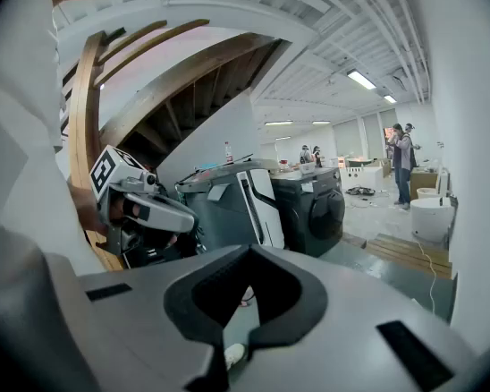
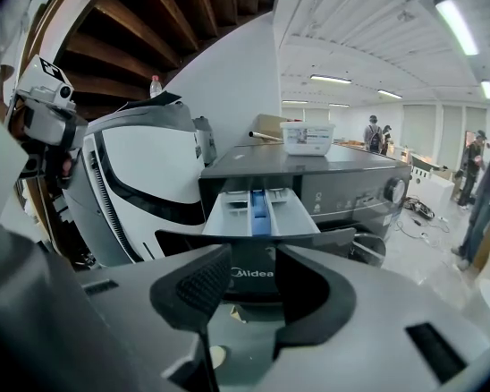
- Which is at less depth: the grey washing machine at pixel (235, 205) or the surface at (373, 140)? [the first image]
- the grey washing machine at pixel (235, 205)
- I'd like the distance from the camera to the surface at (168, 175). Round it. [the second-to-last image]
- 1.9 metres
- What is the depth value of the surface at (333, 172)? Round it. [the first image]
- 1.1 metres
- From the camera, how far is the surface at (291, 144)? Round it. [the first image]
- 5.6 metres
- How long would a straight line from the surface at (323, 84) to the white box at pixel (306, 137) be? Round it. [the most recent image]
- 4.7 metres
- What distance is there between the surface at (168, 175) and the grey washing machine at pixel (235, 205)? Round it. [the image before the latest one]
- 1.5 metres
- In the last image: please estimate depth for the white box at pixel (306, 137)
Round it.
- 0.3 metres
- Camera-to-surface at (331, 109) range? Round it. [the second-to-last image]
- 3.8 metres
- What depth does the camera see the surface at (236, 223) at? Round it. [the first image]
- 0.9 metres
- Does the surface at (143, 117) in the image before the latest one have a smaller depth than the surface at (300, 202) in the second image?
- no
